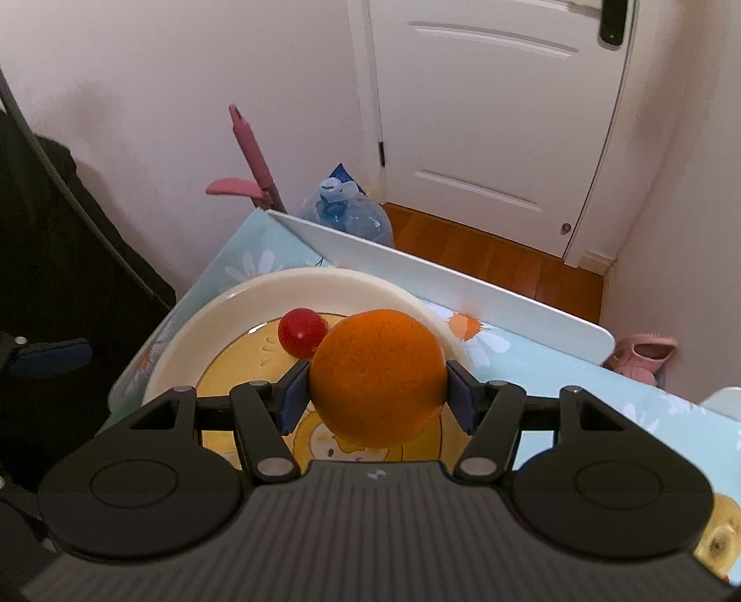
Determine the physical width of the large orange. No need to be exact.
50 mm

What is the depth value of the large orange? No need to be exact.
116 mm

